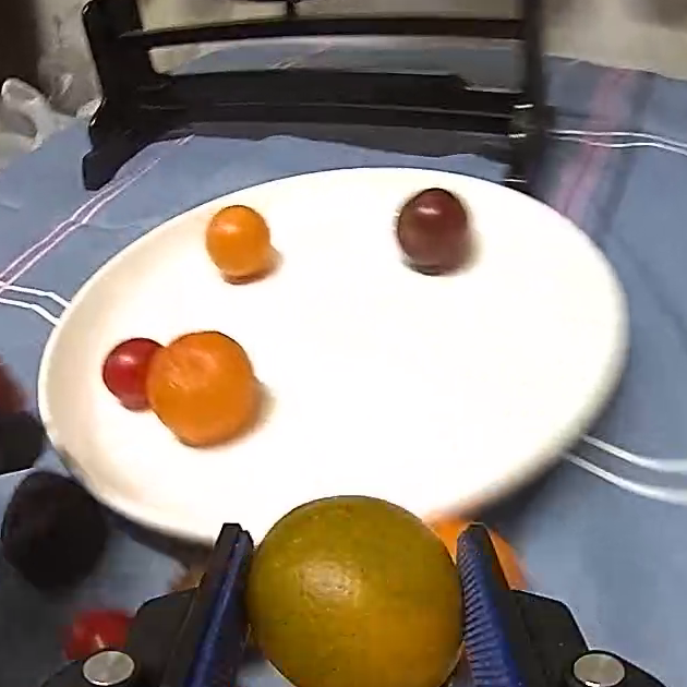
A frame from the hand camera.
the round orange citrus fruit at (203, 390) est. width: 4.4 centimetres
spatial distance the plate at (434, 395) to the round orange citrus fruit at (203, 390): 9.4 centimetres
